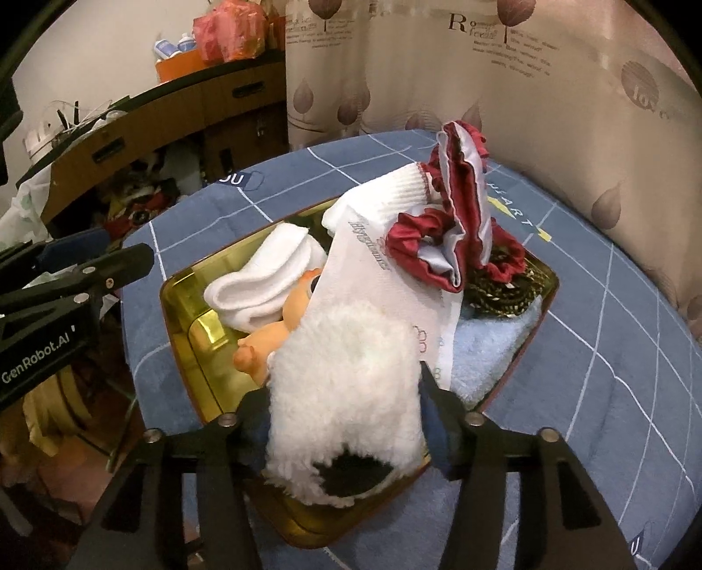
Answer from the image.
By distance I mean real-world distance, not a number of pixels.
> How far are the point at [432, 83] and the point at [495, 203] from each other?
~31.3 centimeters
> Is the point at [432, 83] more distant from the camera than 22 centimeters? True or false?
true
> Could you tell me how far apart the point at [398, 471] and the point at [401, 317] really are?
~7.1 centimeters
